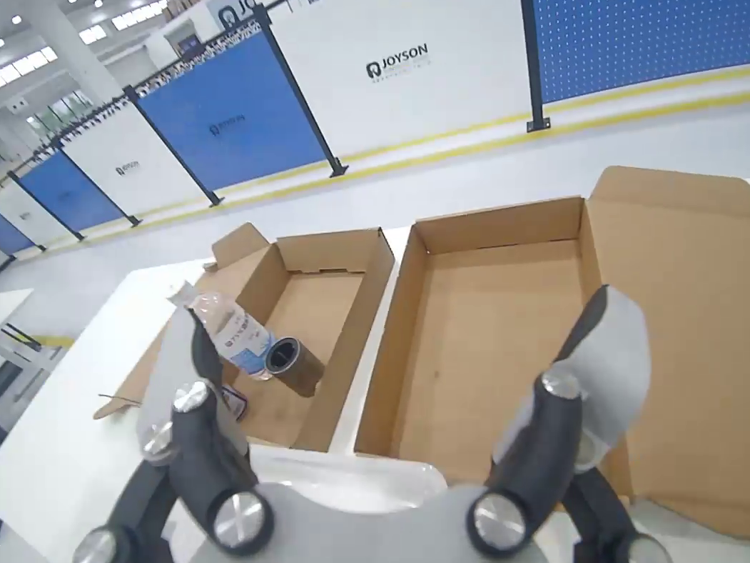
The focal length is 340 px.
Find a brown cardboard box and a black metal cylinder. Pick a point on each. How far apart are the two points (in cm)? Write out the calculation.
Brown cardboard box: at (731, 442), depth: about 21.8 cm
Black metal cylinder: at (293, 364), depth: about 39.6 cm
Offset in the image plane: about 34.0 cm
Depth offset = 39.6 - 21.8 = 17.8 cm
Distance = sqrt(offset in the image plane^2 + depth offset^2) = sqrt(34.0^2 + 17.8^2) = 38.4 cm
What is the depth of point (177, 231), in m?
3.324
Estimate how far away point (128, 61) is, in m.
3.706
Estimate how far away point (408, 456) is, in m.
0.349
